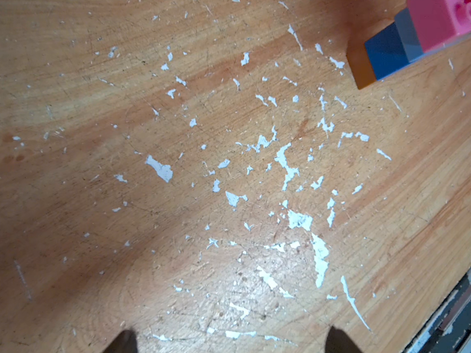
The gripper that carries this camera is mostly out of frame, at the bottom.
### In the wrist image, what vertical offset does the pink brick at (443, 13) have from the end effector's pointing axis?
Moving 9.9 centimeters up aligns it.

### Lining up with the blue brick at (384, 50) — what's the left/right and up/down move for the gripper?
That's 12.2 centimeters right and 8.0 centimeters up.

### Distance the end effector must still advance to draw even with the brown brick at (359, 70)?
About 19.7 centimeters, forward only.

